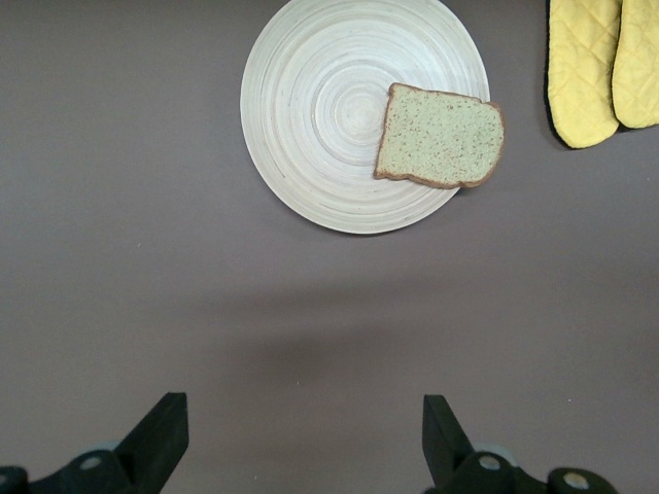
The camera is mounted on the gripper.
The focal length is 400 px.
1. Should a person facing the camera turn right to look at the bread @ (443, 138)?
No.
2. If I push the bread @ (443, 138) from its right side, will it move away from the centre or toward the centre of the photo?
Toward the centre.
